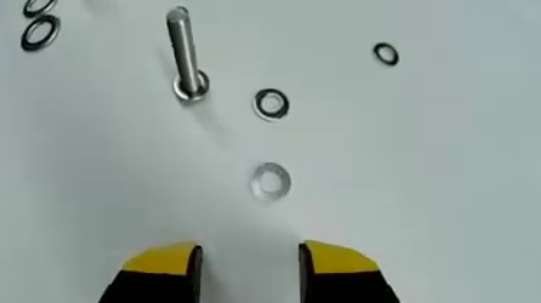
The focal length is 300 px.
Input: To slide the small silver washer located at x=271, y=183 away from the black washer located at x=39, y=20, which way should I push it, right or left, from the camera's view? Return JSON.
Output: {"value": "right"}
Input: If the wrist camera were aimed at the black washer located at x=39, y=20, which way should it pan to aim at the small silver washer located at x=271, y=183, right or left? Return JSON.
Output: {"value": "right"}
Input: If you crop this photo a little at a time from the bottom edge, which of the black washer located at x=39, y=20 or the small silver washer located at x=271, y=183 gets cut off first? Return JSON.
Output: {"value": "the small silver washer"}
